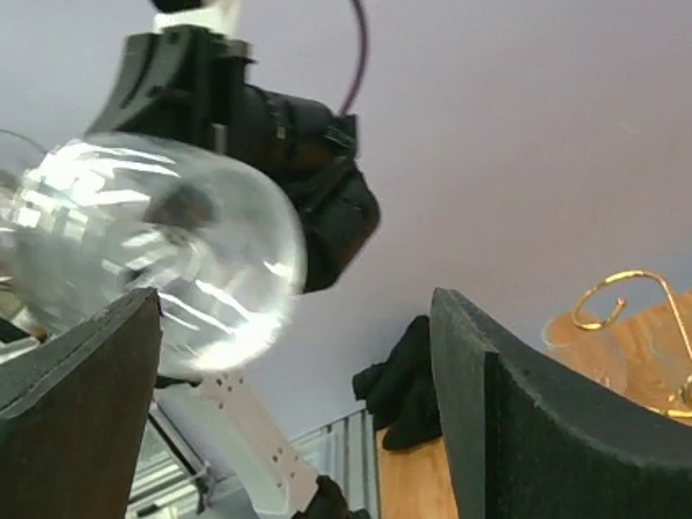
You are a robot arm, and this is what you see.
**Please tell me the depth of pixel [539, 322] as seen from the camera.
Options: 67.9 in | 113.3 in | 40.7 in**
40.7 in

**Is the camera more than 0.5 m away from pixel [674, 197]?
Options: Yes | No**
Yes

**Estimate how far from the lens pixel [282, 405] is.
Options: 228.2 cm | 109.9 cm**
109.9 cm

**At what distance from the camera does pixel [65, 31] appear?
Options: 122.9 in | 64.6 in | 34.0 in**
34.0 in

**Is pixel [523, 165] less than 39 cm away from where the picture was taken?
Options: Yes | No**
No

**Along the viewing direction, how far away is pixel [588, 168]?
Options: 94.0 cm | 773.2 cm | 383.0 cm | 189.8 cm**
94.0 cm

